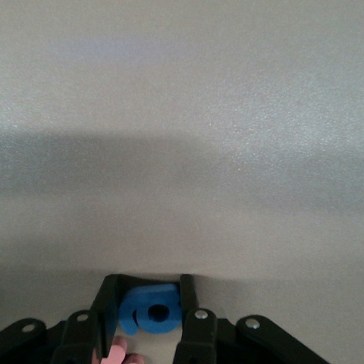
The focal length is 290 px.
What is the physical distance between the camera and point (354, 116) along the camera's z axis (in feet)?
0.489

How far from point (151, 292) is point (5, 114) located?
0.115 metres

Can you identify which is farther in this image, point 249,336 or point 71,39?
point 71,39

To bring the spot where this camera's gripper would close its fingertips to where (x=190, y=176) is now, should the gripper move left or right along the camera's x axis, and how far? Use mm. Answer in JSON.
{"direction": "right", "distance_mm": 23}

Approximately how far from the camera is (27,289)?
6.03 inches

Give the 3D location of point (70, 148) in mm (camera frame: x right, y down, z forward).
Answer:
(-56, -17, 145)

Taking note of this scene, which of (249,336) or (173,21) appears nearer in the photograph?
(249,336)

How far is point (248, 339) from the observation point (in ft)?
0.337

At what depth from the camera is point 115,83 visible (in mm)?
143

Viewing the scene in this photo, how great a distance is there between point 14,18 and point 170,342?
18.5 cm

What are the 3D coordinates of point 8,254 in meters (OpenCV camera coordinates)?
(-0.092, 0.039, 0.151)

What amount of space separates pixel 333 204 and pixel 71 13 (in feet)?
0.530

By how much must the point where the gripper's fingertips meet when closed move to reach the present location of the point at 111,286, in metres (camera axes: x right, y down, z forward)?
(-0.017, -0.009, -0.019)

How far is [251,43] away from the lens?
0.143m

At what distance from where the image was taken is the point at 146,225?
15.1 cm

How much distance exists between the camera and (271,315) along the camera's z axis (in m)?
0.160

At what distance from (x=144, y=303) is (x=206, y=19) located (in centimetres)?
14.2

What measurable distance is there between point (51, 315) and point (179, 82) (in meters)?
0.141

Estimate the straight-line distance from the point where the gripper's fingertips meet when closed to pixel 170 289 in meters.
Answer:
0.022

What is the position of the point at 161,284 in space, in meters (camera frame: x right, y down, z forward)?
(-0.011, 0.054, 0.154)

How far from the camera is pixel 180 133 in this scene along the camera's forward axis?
147 mm

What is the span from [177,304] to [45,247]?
74 millimetres

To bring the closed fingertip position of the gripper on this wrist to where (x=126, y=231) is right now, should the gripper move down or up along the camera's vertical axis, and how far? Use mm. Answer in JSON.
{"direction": "up", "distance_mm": 35}

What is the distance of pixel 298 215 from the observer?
0.154 meters

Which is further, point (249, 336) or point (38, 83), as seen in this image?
point (38, 83)
